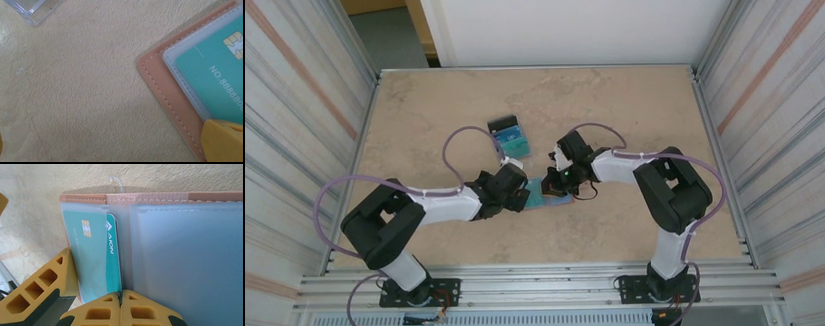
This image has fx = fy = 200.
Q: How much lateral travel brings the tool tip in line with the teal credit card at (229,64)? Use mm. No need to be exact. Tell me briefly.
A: Looks like 60 mm right.
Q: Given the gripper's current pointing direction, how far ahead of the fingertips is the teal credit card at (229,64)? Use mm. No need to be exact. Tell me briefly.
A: 13 mm from the fingertips.
